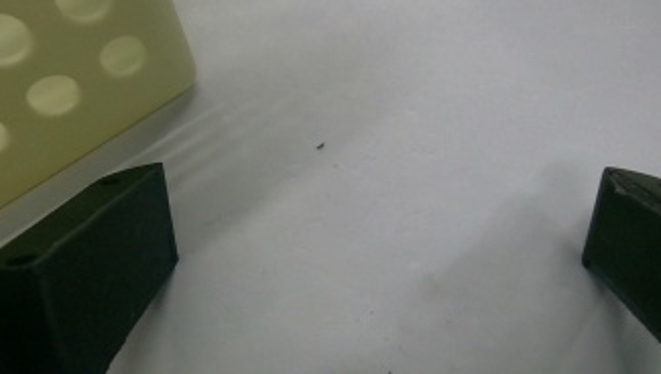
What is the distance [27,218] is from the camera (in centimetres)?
10.4

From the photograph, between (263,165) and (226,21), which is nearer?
(263,165)

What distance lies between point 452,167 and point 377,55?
3.9 centimetres

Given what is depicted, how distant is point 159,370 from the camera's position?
0.289 ft

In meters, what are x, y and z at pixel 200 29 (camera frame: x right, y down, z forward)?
(-0.036, -0.044, 0.126)

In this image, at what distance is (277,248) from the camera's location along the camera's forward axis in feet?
0.322

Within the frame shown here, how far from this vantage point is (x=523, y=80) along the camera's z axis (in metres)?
0.117

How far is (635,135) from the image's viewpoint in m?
0.109

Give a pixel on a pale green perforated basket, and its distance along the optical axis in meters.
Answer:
(21, 64), 0.085 meters

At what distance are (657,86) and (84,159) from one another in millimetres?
151

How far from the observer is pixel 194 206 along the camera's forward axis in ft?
0.338

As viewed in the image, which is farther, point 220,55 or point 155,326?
point 220,55

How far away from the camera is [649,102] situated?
0.113m

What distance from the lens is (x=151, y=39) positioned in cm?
9.9

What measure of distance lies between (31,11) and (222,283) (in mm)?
61

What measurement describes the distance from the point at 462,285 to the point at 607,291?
32mm

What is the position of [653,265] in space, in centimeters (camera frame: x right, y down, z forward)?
(5.2, 1.3, 6.8)
